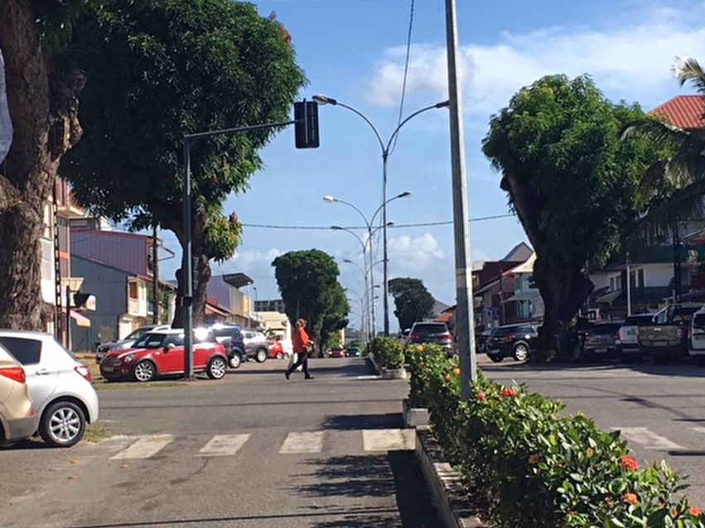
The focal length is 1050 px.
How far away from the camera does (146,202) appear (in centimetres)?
3519

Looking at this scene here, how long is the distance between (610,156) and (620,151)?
0.85 meters

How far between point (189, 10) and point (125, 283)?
120 ft

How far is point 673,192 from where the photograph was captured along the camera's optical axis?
34.5 metres

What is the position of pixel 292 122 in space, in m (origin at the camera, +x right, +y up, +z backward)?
(-1.40, 3.32, -24.60)

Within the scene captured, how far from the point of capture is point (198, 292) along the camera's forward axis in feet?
122

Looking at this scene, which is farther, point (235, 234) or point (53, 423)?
point (235, 234)

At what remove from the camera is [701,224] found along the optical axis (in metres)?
51.6

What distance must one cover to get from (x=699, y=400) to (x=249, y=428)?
8.18m

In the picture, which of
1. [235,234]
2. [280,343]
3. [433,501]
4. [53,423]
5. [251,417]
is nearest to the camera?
[433,501]

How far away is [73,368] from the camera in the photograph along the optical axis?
46.2 ft

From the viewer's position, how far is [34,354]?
13549mm

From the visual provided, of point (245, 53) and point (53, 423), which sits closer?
point (53, 423)

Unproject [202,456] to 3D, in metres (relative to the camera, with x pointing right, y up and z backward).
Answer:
(-1.95, -2.50, -13.52)

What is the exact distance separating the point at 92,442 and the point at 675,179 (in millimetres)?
24233

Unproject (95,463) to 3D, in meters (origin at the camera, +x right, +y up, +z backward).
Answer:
(-3.23, -2.50, -13.05)

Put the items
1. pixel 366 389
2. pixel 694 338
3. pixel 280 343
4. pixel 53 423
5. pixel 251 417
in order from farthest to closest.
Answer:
pixel 280 343 → pixel 694 338 → pixel 366 389 → pixel 251 417 → pixel 53 423

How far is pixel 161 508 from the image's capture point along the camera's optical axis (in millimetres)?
9849

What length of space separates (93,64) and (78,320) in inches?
1015

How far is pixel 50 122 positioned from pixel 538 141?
88.9 feet

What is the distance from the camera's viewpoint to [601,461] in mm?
5143

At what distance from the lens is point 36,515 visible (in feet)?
32.0

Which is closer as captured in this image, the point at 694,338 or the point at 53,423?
the point at 53,423
